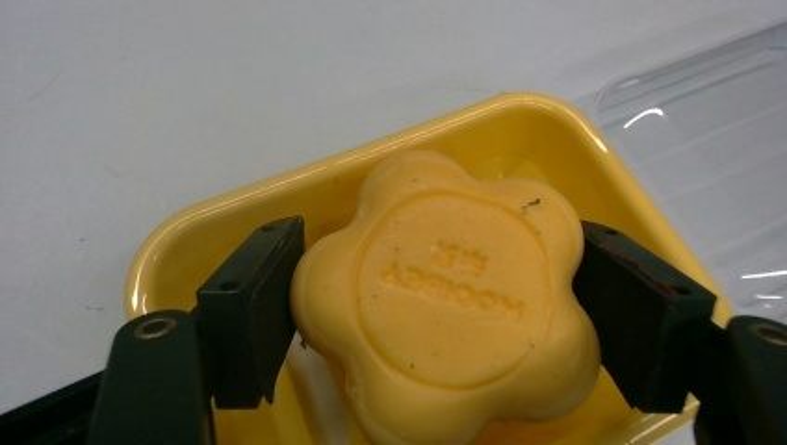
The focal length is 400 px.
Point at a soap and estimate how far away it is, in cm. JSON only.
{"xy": [438, 310], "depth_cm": 6.9}
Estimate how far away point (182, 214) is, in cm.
9.8
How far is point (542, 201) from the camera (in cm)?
7.8
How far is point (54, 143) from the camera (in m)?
0.147
